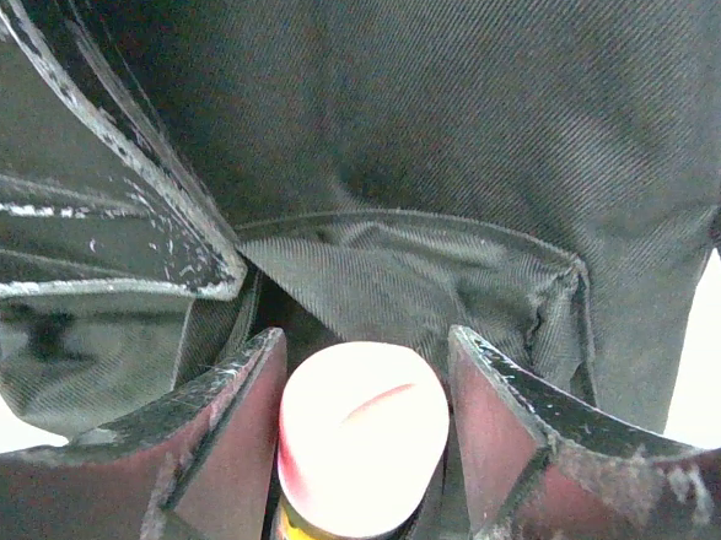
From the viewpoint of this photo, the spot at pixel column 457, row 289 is 17.4cm away.
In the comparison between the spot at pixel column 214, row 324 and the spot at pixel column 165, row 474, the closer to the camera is the spot at pixel column 165, row 474.
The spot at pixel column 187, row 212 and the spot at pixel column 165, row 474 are 8.7cm apart.
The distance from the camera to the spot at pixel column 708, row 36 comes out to 11.2cm.
